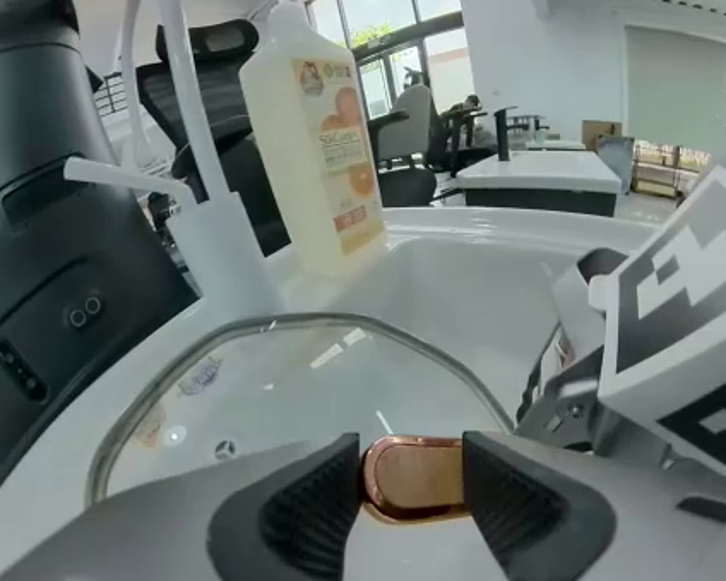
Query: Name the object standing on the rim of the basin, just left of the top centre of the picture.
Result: A bottle with an orange label
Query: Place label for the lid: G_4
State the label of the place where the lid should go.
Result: G_4
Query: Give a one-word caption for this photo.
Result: Sink
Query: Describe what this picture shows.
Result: A gripper holds the copper-coloured handle of a clear glass lid over a white basin, with a bottle on the rim and office chairs in the background.
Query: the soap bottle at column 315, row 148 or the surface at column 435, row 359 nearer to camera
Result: soap bottle at column 315, row 148
